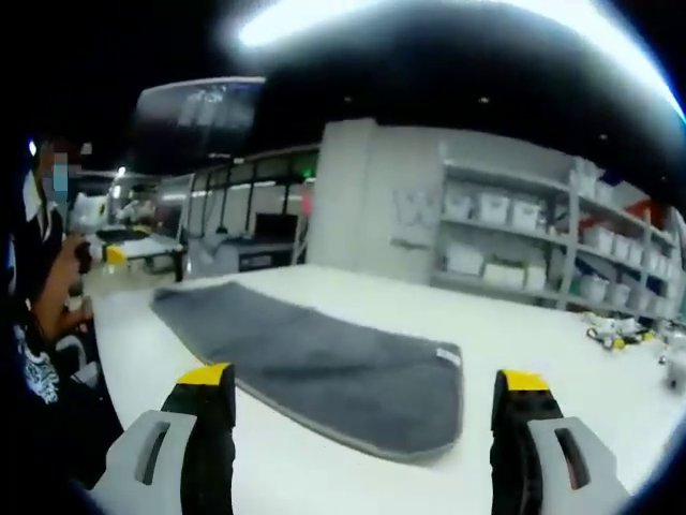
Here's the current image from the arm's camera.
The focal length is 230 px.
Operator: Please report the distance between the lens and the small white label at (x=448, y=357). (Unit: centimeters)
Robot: about 41.2 centimeters
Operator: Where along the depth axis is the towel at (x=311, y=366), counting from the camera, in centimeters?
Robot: about 34.5 centimeters
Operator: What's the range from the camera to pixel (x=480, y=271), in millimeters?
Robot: about 2197 millimeters
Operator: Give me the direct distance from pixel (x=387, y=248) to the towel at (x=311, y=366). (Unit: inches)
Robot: about 101.8 inches
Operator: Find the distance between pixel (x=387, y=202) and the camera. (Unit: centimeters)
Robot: about 281.0 centimeters
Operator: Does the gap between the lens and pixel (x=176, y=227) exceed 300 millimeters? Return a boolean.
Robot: true
